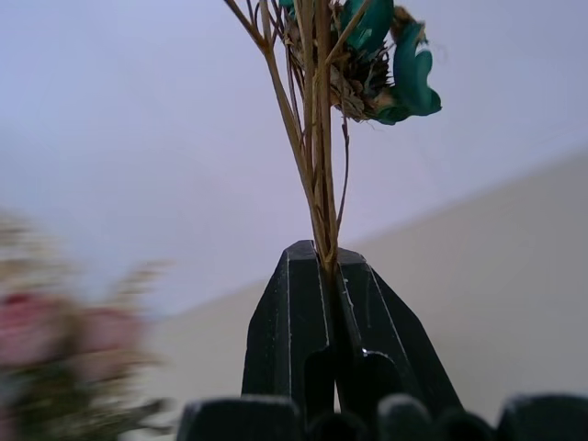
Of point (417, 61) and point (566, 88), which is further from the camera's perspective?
point (566, 88)

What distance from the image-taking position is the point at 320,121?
8.9 centimetres

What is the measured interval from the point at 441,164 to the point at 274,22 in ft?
1.739

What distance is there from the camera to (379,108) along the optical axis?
9.9 centimetres

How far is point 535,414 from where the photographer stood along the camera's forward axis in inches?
1.78

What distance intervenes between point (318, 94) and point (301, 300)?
0.166 feet

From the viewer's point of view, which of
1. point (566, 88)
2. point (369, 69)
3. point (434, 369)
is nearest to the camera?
point (434, 369)

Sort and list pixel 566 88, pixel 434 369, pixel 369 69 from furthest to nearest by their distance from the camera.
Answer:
pixel 566 88
pixel 369 69
pixel 434 369

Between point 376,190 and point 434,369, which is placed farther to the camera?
point 376,190

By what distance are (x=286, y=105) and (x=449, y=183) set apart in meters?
0.549

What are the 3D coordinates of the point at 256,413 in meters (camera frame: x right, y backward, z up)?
(-0.004, -0.047, -0.026)

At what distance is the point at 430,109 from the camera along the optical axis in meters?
0.102

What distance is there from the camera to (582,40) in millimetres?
445

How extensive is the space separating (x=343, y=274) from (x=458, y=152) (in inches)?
21.68

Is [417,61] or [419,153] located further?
[419,153]

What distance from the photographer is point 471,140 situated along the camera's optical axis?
53.9cm

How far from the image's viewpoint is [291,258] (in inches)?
3.18

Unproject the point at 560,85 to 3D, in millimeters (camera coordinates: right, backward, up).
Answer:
(360, -473, 179)

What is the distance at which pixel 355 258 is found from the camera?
0.265 feet

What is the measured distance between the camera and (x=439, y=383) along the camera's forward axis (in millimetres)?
61

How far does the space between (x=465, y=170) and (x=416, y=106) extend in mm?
524

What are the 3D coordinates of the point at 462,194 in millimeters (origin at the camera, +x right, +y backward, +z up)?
(282, -585, 42)
